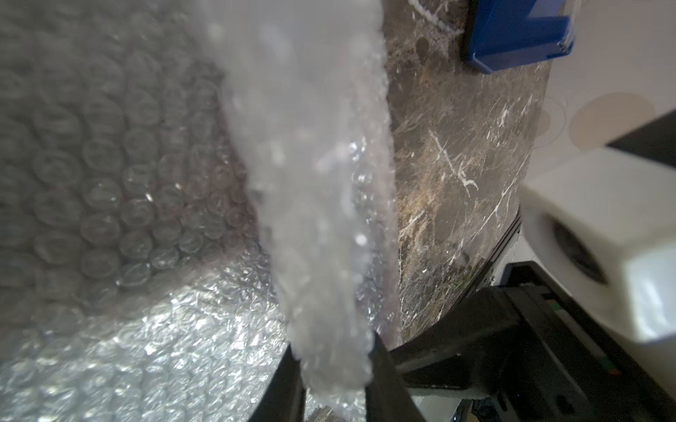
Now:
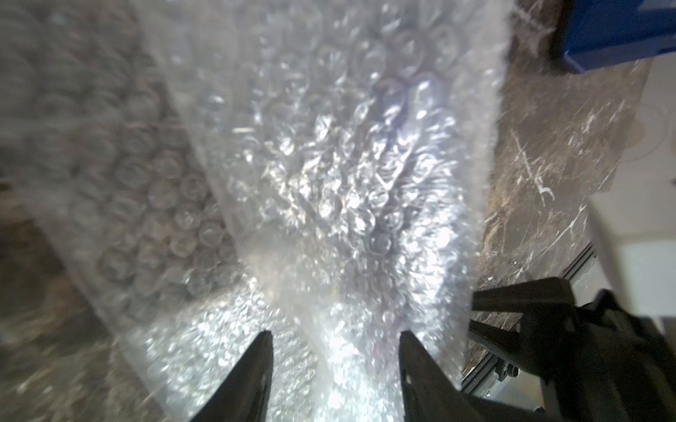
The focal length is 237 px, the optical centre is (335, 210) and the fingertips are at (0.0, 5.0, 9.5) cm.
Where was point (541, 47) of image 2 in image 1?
[451, 48]
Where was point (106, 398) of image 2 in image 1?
out of view
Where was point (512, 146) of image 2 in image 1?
[432, 146]
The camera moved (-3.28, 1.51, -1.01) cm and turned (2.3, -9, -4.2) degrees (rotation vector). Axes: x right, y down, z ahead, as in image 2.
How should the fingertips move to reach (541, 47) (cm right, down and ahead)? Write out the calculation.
Match in image 1: (451, 48)
Lens distortion: small
Corrected for the turn = (451, 48) rotated by (-2.3, 9, 4.2) degrees = (510, 57)
Shift in x = 510 − 541 = -31 px
Pixels from centre = 510 − 335 = 175 px
Depth = (focal length × move right − pixels from centre × move ahead) ÷ shift = (237 × (-3.28) − 175 × (-1.01)) ÷ (-31) = (-777.36 − (-176.75)) ÷ (-31) = -600.61 ÷ (-31) = 19.4 cm
Right of the camera ≈ 17.0 cm
Down from the camera ≈ -12.6 cm
From the fingertips = (right, down, depth) − fingertips = (17.0, -12.6, 19.4) − (0.0, 5.0, 9.5) = (17.0, -17.6, 9.9) cm
Between the fingers? no
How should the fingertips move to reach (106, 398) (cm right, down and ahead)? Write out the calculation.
Match in image 1: out of view, so can't triangulate
Estimated depth ≈ 9.5 cm
Right of the camera ≈ -9.2 cm
Down from the camera ≈ 7.1 cm
From the fingertips = (right, down, depth) − fingertips = (-9.2, 7.1, 9.5) − (0.0, 5.0, 9.5) = (-9.2, 2.1, 0.0) cm
Between the fingers? no
